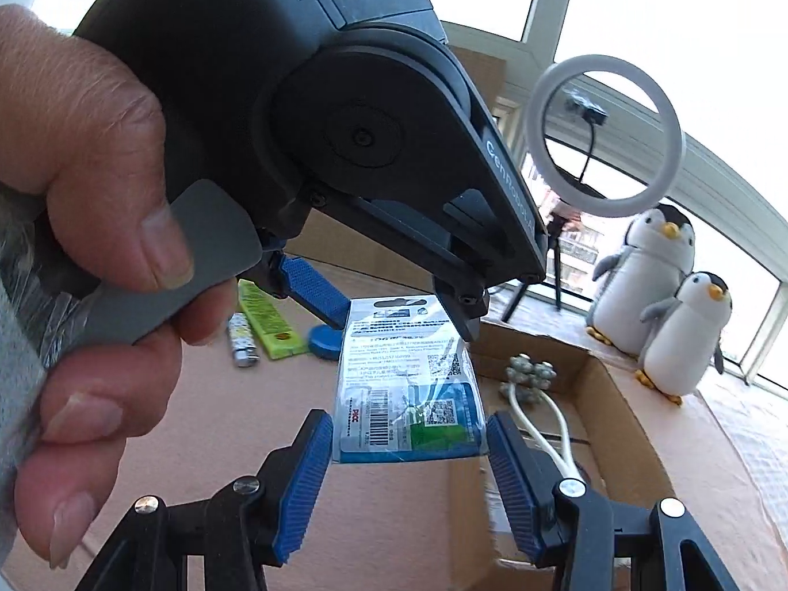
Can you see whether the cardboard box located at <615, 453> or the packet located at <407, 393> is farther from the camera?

the cardboard box

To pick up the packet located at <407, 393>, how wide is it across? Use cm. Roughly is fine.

6 centimetres

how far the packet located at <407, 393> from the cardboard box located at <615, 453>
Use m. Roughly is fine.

0.26 metres

